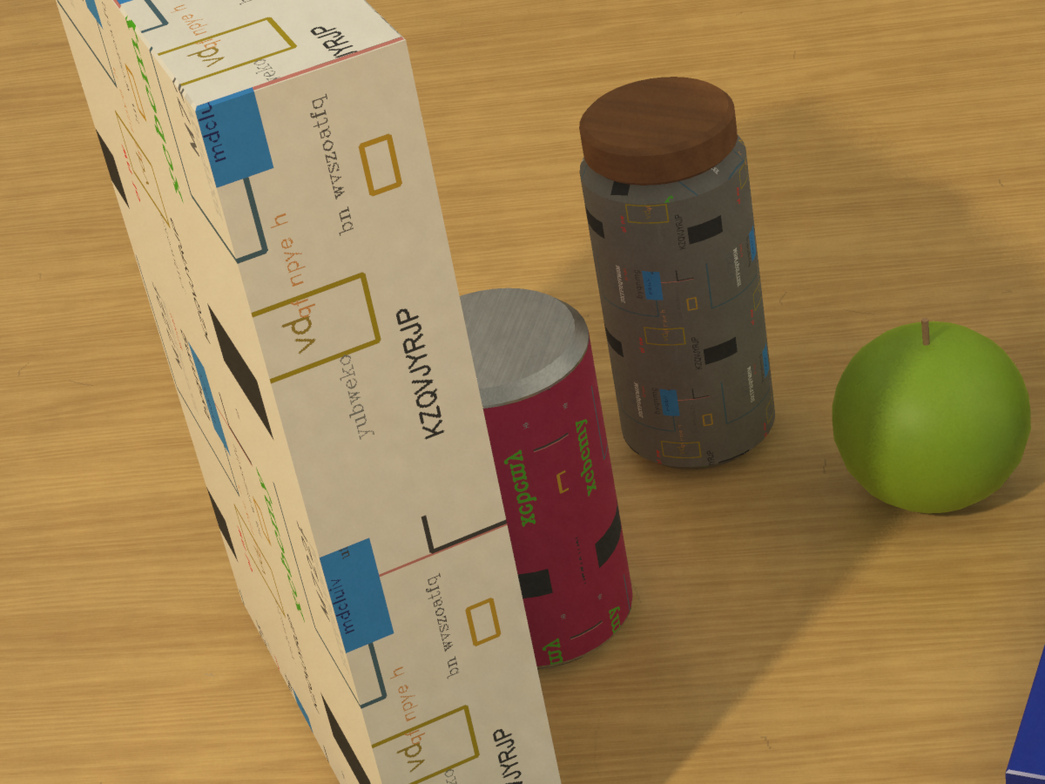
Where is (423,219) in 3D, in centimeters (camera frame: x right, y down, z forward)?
(-2.4, -4.2, 52.6)

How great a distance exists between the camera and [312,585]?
59.7 cm

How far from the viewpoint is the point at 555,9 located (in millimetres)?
1177

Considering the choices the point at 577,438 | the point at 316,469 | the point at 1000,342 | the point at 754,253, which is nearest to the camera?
the point at 316,469

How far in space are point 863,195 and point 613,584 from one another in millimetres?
303

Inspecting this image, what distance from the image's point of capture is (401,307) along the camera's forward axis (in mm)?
535

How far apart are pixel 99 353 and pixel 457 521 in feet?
1.396

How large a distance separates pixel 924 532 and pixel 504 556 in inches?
9.36

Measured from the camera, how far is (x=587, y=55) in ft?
3.692

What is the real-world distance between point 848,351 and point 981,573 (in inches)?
5.83

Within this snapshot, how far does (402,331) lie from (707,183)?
0.784 feet

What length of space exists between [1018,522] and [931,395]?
6.6 centimetres

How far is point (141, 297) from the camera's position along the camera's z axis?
995 millimetres

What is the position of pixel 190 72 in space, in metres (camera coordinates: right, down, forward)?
(-0.078, -0.075, 0.502)

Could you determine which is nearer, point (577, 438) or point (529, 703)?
point (529, 703)

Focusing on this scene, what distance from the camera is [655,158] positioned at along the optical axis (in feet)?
2.430

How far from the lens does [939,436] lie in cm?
74.0

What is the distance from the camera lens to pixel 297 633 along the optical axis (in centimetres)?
67.3

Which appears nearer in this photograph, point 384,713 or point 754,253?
point 384,713

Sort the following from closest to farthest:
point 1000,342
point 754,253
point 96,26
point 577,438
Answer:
point 96,26 → point 577,438 → point 754,253 → point 1000,342

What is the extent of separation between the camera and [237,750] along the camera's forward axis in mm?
737

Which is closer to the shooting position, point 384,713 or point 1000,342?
point 384,713

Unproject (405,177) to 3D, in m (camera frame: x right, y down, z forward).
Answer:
(-0.028, -0.052, 0.518)
